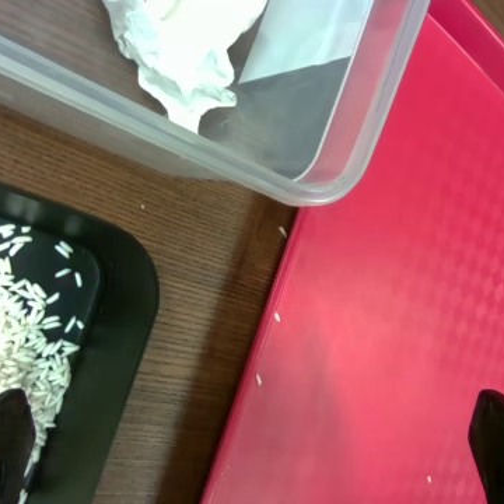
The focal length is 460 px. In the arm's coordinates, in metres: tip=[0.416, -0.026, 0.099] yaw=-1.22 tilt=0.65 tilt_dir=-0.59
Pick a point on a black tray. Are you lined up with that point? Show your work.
Black tray: pixel (125, 305)
Where the gripper would land if lowered vertically: (143, 333)
Error right in the picture ≈ -0.001 m
Error up in the picture ≈ 0.007 m
Picture right, in the arm's axes = (cos(yaw), sin(yaw)) = (cos(-1.22), sin(-1.22)) = (0.344, -0.939)
Picture up, in the arm's axes = (-sin(yaw), cos(yaw)) = (0.939, 0.344)
Move = error right * picture right + error up * picture up = -0.001 * (0.344, -0.939) + 0.007 * (0.939, 0.344) = (0.006, 0.003) m
Goal = tip + move = (0.416, -0.026) + (0.006, 0.003) = (0.422, -0.023) m
Length of the move = sqrt(0.006^2 + 0.003^2) = 0.007 m
Lined up (within 0.02 m)? 0.007 < 0.02, so yes
